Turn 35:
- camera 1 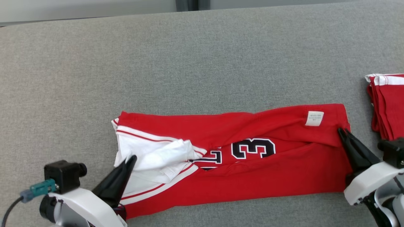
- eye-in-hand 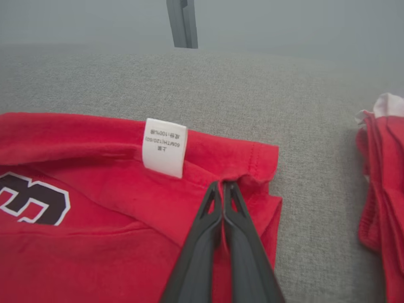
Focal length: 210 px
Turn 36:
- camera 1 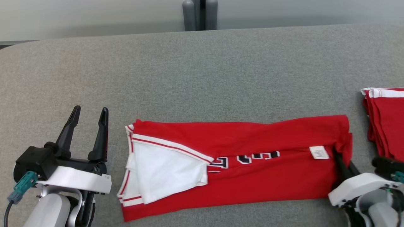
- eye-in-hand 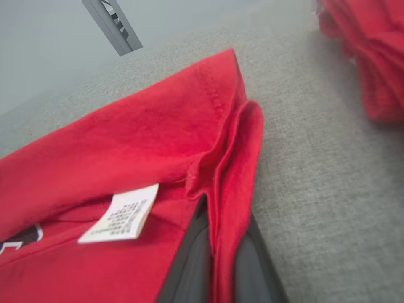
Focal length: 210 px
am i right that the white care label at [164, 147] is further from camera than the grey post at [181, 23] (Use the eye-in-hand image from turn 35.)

no

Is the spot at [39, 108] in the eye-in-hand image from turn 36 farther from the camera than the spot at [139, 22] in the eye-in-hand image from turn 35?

no

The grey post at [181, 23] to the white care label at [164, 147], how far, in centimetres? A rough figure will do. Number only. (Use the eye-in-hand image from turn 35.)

60

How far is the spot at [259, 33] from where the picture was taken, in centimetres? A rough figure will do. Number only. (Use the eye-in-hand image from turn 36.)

19

